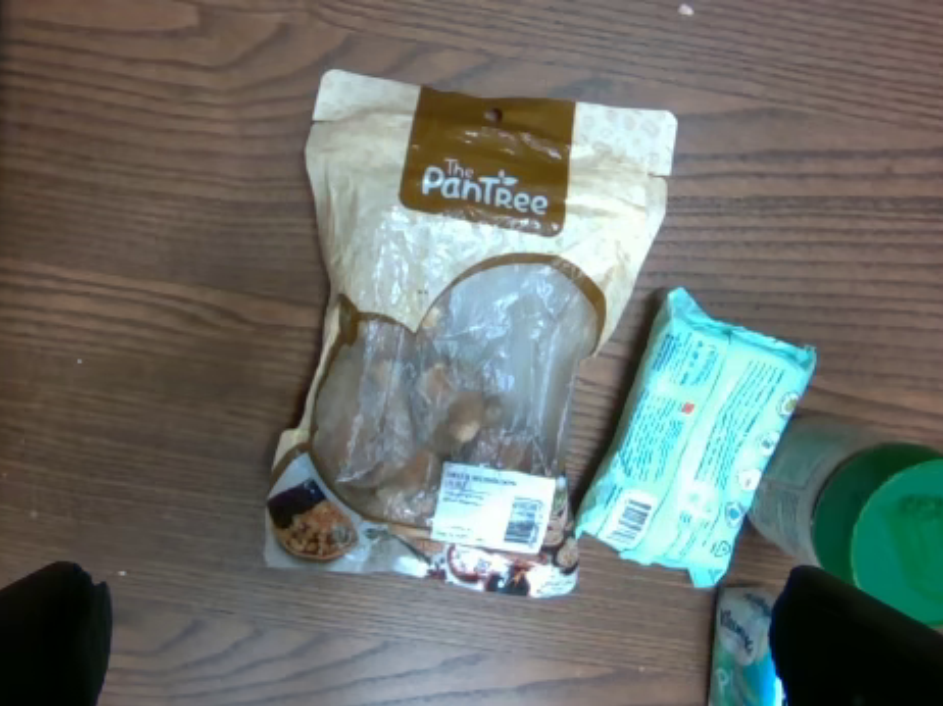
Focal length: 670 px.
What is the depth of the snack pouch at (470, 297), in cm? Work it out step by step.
Real size ≈ 21.4 cm
Edge pixels: (435, 576), (495, 100)
Apparent size = √((495 − 435)² + (576 − 100)²) = 480 px
Depth = focal length × real size ÷ apparent size = 670 × 21.4 ÷ 480 = 29.9 cm
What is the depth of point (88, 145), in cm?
29.7
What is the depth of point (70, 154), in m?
0.298
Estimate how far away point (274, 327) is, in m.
0.310
